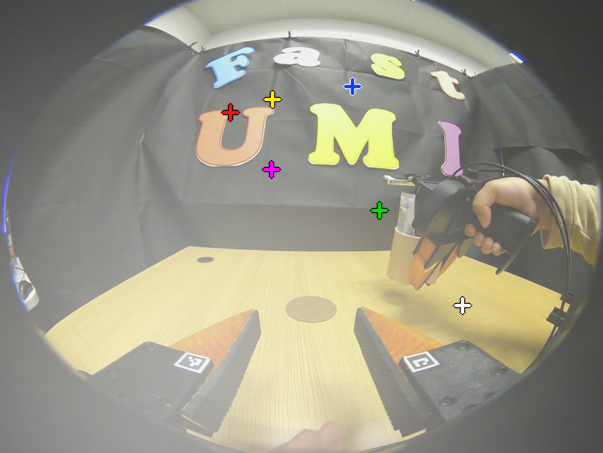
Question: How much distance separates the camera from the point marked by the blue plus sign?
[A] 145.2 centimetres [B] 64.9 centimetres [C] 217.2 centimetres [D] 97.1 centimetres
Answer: [B]

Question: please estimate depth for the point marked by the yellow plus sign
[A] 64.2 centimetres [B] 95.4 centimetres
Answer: [A]

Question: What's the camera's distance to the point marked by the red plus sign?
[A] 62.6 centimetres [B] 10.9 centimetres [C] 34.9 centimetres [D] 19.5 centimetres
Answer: [A]

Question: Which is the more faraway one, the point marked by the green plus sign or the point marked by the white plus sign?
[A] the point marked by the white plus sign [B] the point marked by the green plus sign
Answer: [B]

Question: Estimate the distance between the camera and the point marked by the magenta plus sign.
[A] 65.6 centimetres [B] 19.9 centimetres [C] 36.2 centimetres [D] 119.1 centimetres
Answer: [A]

